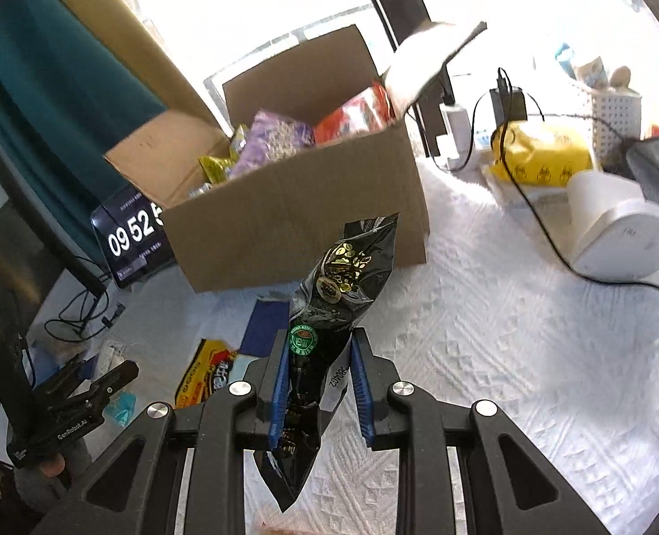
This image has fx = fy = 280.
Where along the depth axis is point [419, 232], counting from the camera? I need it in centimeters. 21.7
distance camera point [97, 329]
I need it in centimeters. 42.5
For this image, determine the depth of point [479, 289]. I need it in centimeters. 21.2
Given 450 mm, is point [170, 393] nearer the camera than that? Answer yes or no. Yes
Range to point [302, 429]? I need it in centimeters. 9.1
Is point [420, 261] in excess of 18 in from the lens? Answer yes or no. No
